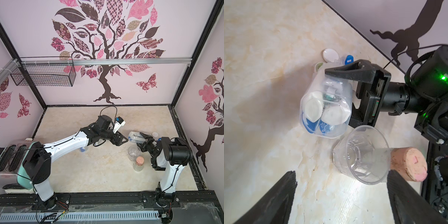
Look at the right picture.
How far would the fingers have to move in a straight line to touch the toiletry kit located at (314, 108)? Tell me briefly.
Something like 8.4 centimetres.

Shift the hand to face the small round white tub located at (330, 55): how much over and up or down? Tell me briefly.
2.9 centimetres left and 4.9 centimetres up.

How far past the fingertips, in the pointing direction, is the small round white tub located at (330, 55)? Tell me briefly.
Still 33.1 centimetres.

